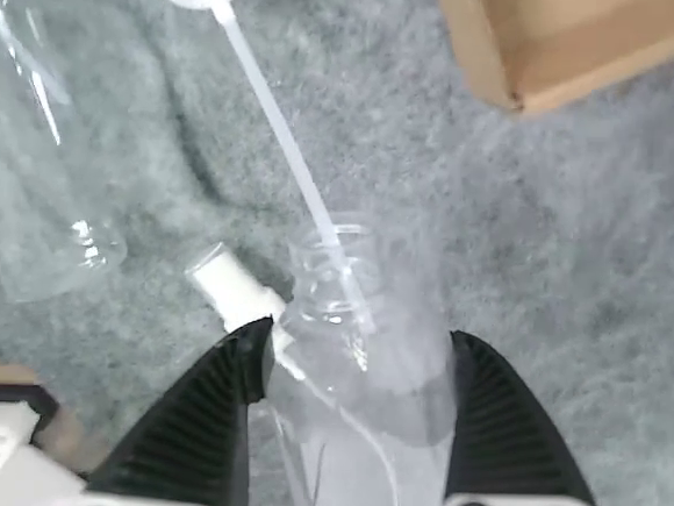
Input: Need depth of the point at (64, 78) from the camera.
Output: 175mm
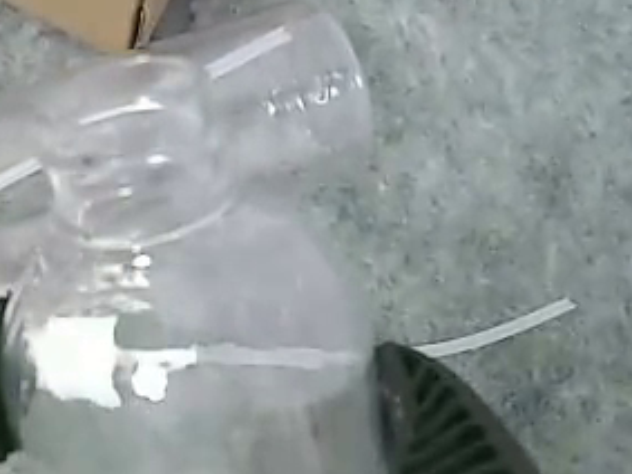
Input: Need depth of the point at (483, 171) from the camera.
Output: 254mm
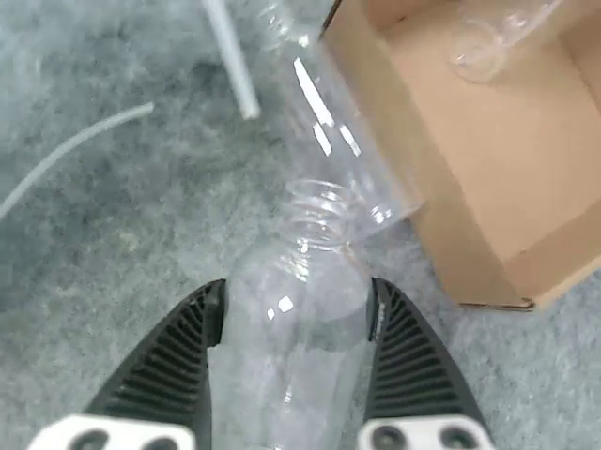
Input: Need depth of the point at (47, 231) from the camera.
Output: 177mm
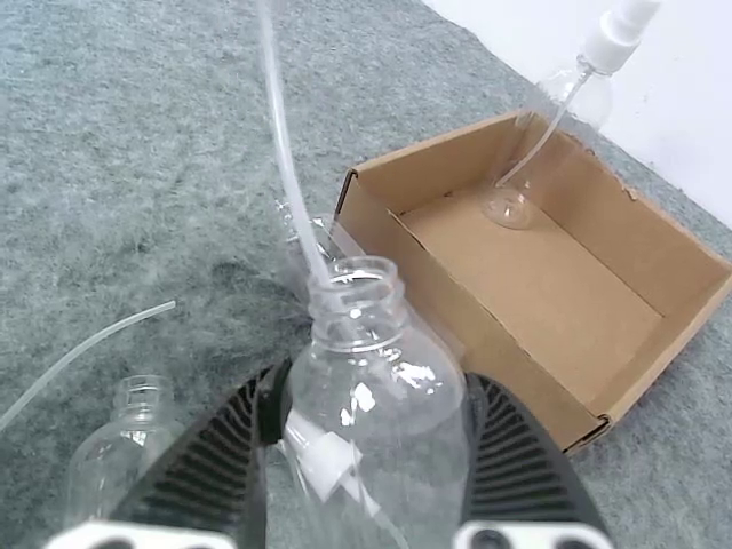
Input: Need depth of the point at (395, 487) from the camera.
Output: 122mm
